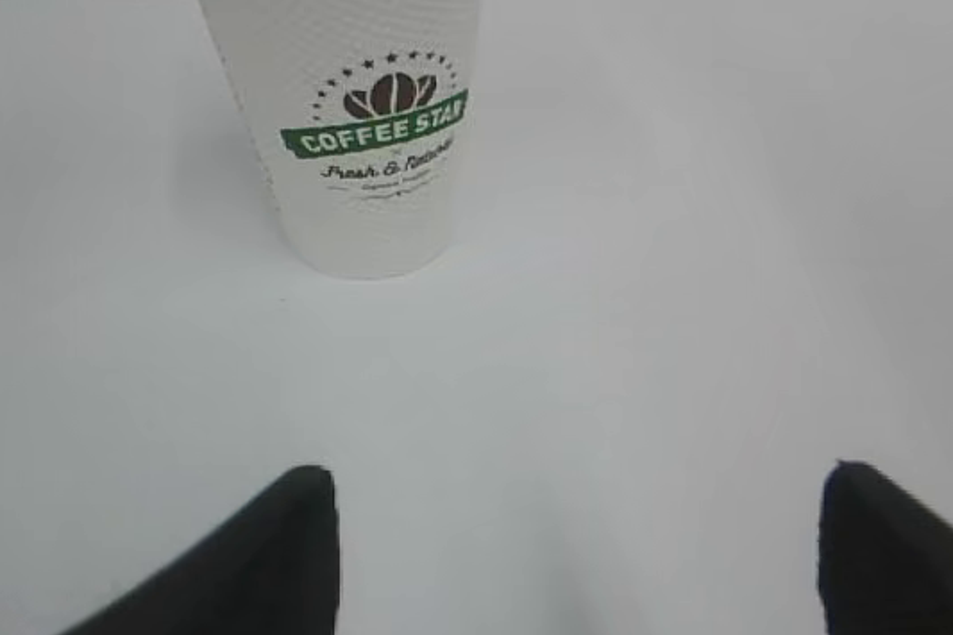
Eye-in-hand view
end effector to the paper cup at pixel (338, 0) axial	0.13m
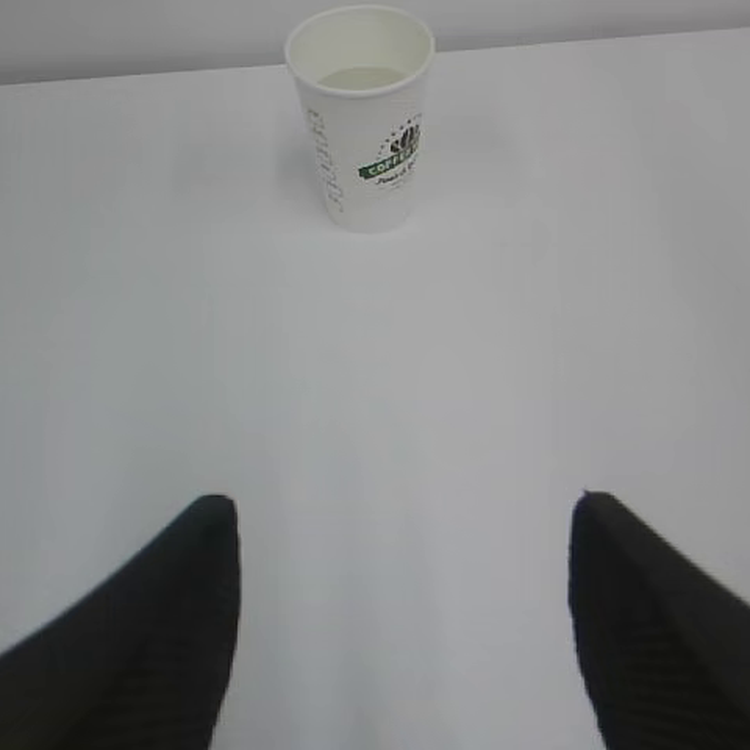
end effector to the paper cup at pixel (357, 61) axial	0.42m
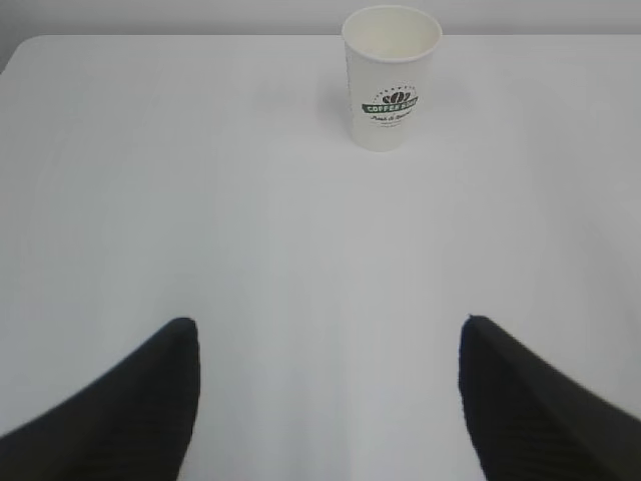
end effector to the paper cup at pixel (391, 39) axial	0.43m
